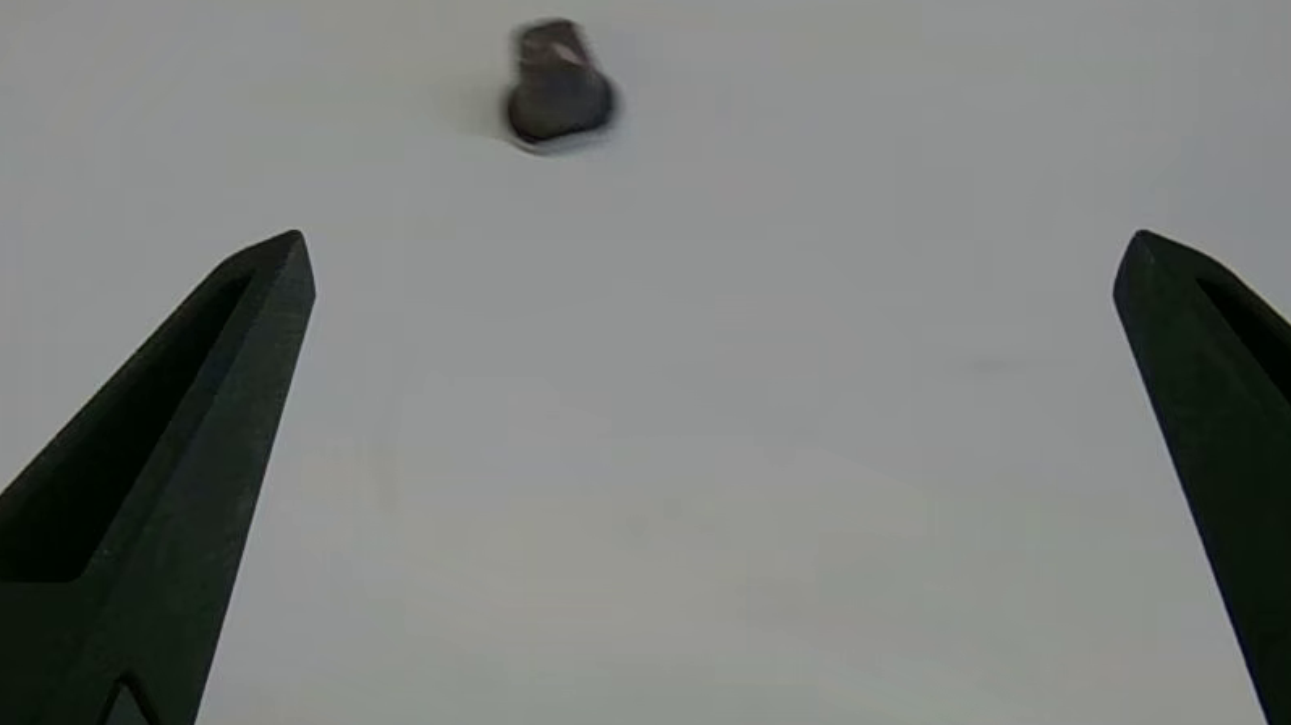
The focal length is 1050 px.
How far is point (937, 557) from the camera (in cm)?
23.1
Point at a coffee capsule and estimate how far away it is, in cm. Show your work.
Location: (555, 86)
Endpoints: (536, 21), (567, 137)
Size in pixels = √((567 - 536)² + (137 - 21)²) = 120 px
Physical size ≈ 3.3 cm
Depth = focal length × physical size / size in pixels = 1050 × 3.3 / 120 = 28.9 cm
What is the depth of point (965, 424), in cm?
24.8
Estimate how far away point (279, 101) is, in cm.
32.0
